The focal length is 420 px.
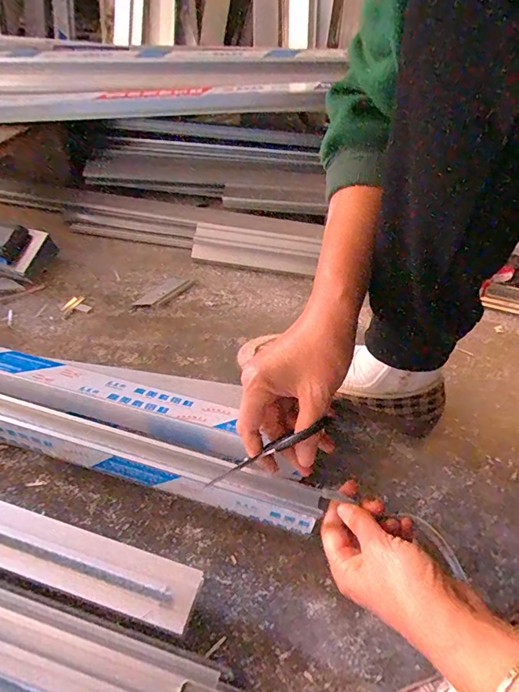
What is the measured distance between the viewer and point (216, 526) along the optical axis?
0.423m

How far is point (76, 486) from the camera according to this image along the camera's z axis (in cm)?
43.9

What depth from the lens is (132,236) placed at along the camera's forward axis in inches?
29.71

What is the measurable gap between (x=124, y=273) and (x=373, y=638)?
575 mm

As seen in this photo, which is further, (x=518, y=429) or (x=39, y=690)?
(x=518, y=429)

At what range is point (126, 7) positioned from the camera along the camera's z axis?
43.49 inches

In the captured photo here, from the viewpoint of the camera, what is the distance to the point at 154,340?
0.584 meters

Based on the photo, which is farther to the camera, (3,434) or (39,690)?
(3,434)

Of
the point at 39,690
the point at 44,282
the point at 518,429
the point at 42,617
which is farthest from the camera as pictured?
the point at 44,282

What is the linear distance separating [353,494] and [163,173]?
0.742 m

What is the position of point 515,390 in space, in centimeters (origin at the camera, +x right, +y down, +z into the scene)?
(34.5, 6.0, 57.0)

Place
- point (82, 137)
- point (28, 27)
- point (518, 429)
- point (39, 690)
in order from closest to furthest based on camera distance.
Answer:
1. point (39, 690)
2. point (518, 429)
3. point (82, 137)
4. point (28, 27)

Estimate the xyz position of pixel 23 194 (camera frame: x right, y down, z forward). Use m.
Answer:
(-0.461, -0.296, 0.827)

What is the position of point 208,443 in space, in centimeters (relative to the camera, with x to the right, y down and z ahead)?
(-5.0, 9.7, 42.1)

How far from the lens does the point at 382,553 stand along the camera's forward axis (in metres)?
0.301

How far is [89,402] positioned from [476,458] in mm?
440

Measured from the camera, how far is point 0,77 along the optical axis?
2.491 ft

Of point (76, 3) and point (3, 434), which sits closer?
point (3, 434)

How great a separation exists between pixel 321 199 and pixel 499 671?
77.2 centimetres

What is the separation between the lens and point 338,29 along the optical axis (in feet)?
4.411

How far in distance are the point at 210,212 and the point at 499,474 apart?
2.031 ft

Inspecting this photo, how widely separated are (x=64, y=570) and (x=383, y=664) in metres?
0.274

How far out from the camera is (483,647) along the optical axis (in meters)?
0.233
